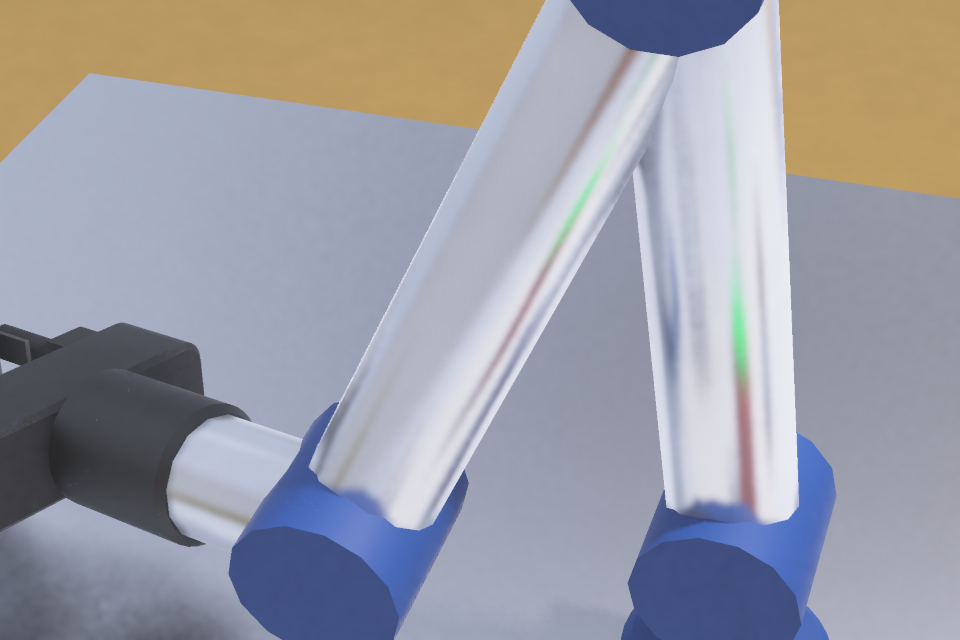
Please report the distance between the lens and the spot at pixel x=279, y=458. A rough figure will do.
~623 mm
Range to the spot at pixel x=800, y=381? A rough figure will do.
~870 mm
am i right that the spot at pixel x=451, y=506 is further from camera than the spot at pixel x=806, y=433
No
